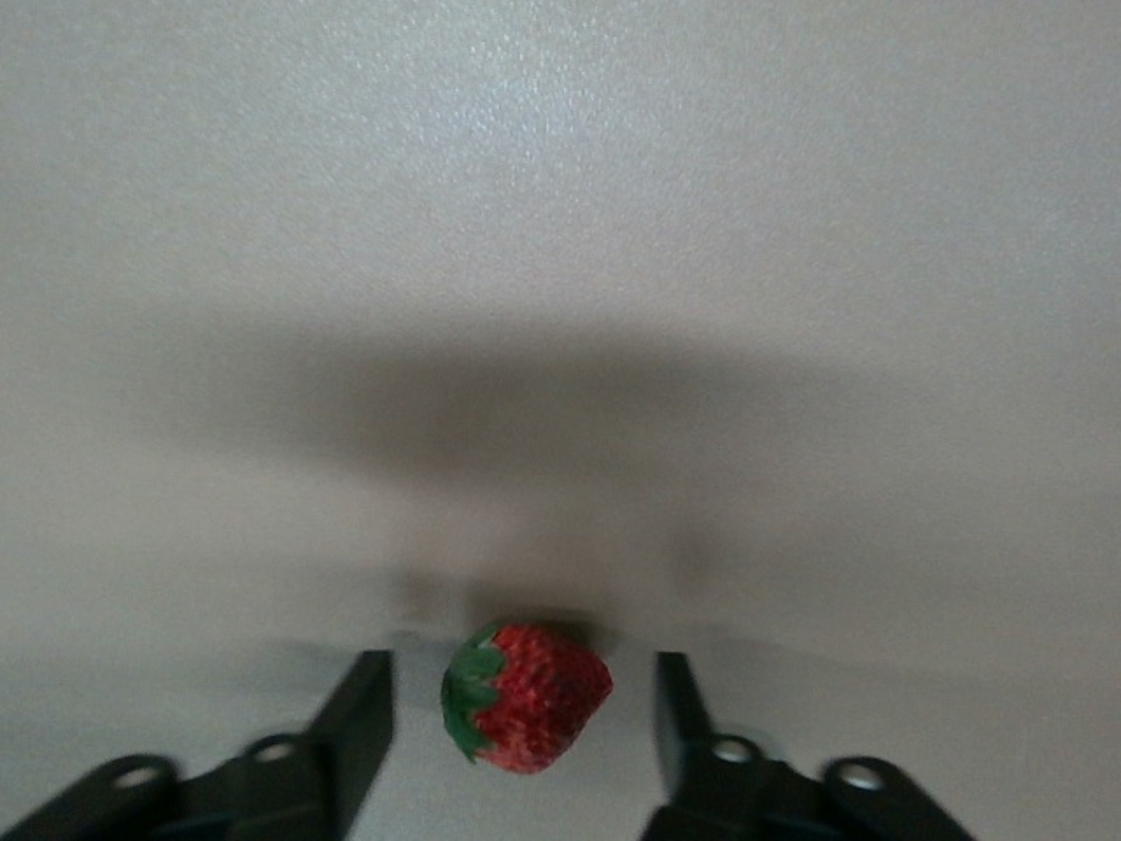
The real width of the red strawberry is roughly thirty-one millimetres.
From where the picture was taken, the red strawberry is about one hundred thirty-six millimetres away.
